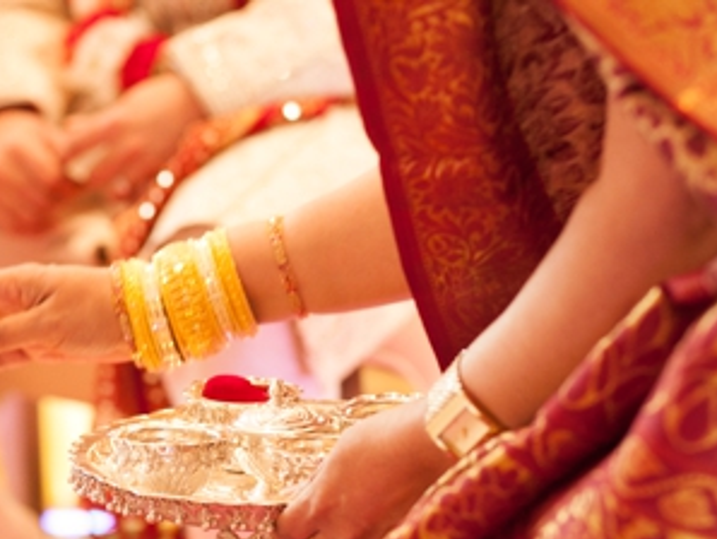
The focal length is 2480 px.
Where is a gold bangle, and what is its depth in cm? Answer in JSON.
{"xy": [188, 301], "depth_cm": 151.3}
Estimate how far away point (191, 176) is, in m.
2.06
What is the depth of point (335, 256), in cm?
148.0
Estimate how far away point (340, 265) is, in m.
1.48
